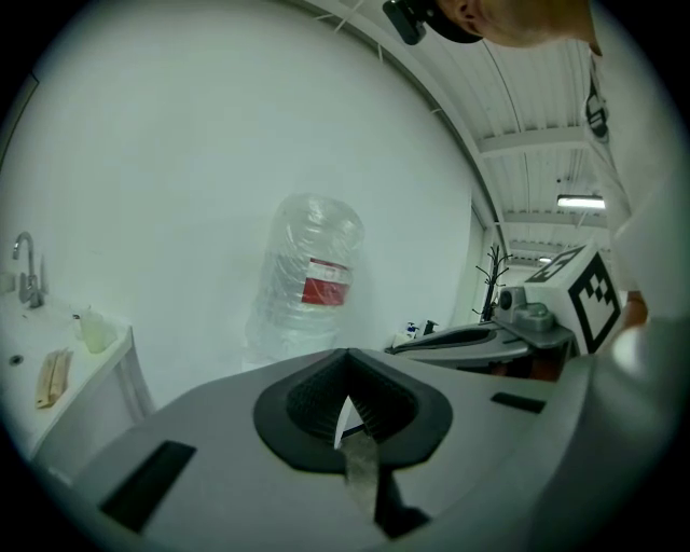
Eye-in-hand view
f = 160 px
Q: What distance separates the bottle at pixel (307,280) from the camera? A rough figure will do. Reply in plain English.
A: In camera coordinates, the bottle at pixel (307,280) has a depth of 34 cm.
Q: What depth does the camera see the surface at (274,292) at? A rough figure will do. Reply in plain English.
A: The surface at (274,292) has a depth from the camera of 33 cm.
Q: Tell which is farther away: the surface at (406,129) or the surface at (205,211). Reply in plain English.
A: Given the surface at (406,129) and the surface at (205,211), the farther one from the lens is the surface at (406,129).
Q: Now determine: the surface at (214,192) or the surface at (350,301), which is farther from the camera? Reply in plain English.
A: Comparing the surface at (214,192) with the surface at (350,301), the object at greater depth is the surface at (350,301).
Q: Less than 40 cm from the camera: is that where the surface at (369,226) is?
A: no
